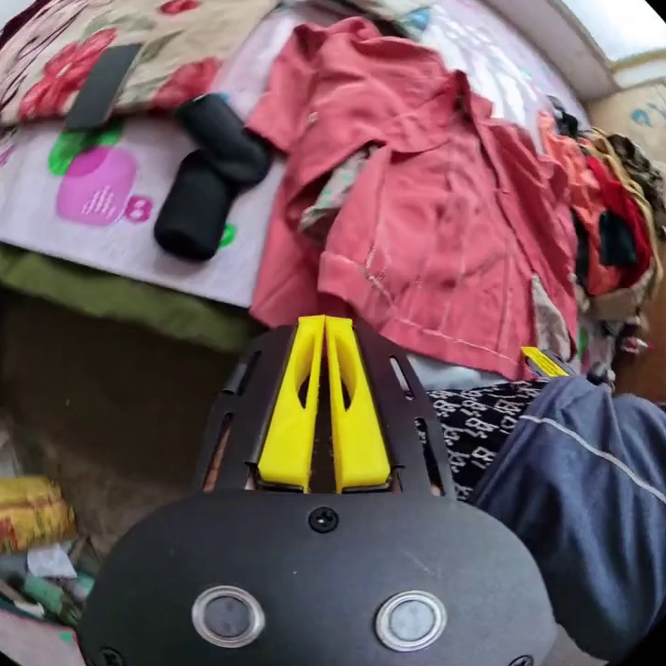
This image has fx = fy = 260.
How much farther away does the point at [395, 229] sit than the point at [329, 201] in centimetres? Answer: 6.1 cm
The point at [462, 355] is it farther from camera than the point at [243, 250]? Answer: yes
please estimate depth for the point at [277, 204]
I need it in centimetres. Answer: 29.9 cm
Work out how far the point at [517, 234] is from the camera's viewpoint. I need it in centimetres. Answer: 45.2 cm
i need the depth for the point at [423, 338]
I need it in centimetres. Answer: 37.3 cm
